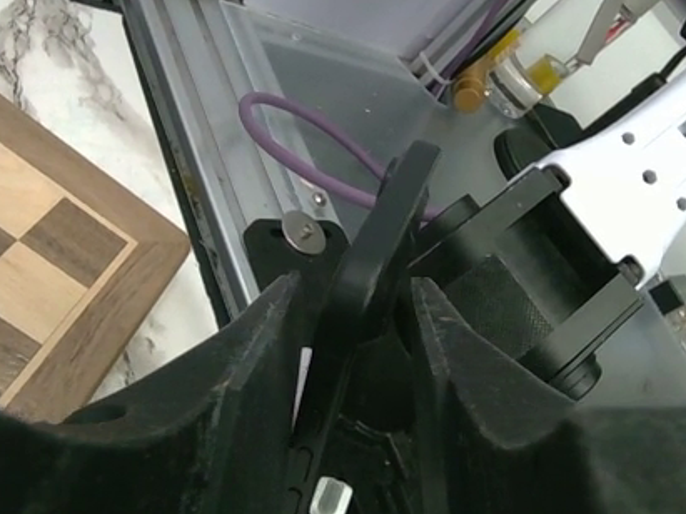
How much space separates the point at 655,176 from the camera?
256mm

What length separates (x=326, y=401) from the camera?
12.4cm

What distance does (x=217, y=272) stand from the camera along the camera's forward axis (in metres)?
0.34

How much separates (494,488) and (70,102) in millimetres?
332

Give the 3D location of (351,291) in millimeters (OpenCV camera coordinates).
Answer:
(2, 6, 114)

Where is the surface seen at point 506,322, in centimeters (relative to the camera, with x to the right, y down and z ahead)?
(5.9, 2.4, 23.6)

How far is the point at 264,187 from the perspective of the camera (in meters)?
0.39

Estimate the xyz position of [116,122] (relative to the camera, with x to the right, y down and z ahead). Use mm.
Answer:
(-117, -70, 341)

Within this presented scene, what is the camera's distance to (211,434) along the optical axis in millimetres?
71

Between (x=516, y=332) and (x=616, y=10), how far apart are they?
47.7 cm

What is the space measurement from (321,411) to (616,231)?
17.0 cm

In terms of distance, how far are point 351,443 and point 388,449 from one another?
2.1cm

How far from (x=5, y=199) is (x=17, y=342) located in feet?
0.19

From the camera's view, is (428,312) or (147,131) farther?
(147,131)

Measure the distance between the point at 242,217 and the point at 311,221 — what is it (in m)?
0.04

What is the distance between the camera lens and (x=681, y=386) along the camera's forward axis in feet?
2.01

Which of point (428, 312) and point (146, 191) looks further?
point (146, 191)

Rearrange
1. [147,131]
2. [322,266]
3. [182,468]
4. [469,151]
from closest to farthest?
1. [182,468]
2. [147,131]
3. [322,266]
4. [469,151]

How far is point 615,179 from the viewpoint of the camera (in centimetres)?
25.3

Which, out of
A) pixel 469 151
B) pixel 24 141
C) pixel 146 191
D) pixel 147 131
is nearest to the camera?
pixel 24 141

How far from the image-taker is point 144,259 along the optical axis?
0.905 feet

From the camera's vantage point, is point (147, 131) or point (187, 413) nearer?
point (187, 413)

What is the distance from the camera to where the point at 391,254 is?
0.12m
